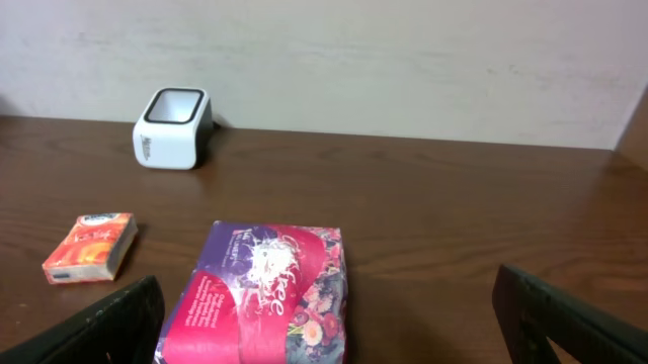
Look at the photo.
[request] Report the depth value at the orange box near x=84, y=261.
[A] 59.7 centimeters [B] 6.0 centimeters [C] 13.0 centimeters [D] 27.8 centimeters
[reply] [D] 27.8 centimeters
[request] How far forward, along the gripper's axis, is the pink tissue pack from the tips of the jaws?
[A] 4.4 centimeters [B] 8.5 centimeters
[reply] [B] 8.5 centimeters
[request] Which direction and how far sideways to align the fingertips with the pink tissue pack?
[A] 4.2 centimeters right [B] 4.2 centimeters left
[reply] [B] 4.2 centimeters left
[request] Which way is the orange box, left or right of the gripper jaws?
[A] right [B] left
[reply] [B] left
